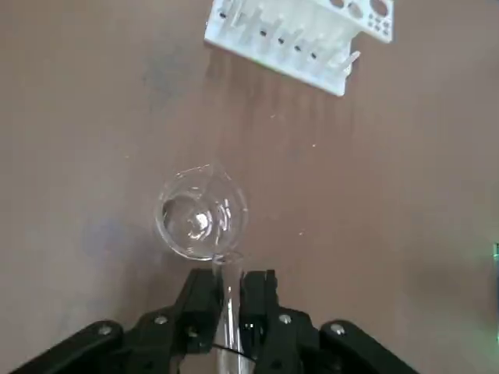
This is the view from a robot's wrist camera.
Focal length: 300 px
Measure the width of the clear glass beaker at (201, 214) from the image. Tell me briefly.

Probably around 10.7 cm.

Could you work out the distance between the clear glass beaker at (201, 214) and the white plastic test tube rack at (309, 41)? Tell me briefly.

About 30.0 cm.

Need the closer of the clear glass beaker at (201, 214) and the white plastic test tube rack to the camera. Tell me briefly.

Closer: the clear glass beaker

